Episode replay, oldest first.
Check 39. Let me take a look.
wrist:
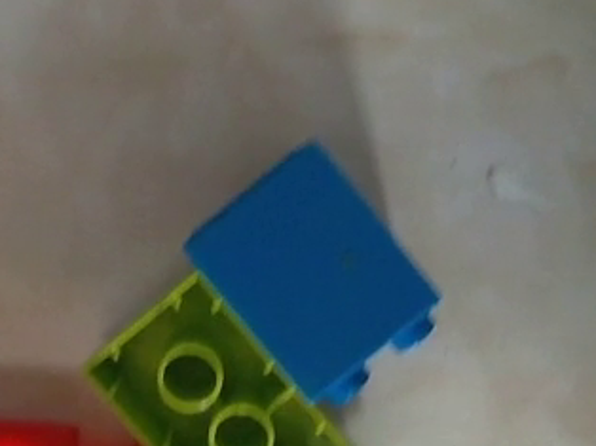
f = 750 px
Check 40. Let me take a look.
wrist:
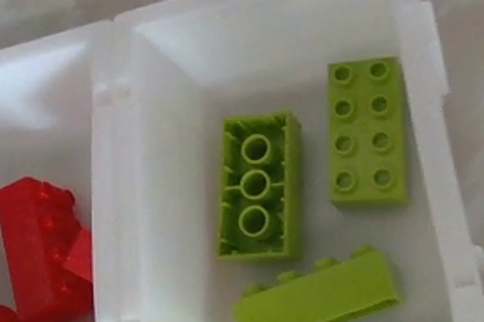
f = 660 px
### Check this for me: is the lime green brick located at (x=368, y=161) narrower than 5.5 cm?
Yep.

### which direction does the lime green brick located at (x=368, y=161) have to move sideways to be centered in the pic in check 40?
Left.

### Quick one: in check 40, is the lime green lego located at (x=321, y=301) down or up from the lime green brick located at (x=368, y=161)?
Down.

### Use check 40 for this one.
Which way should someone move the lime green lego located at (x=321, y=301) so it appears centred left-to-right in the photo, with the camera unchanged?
Left.

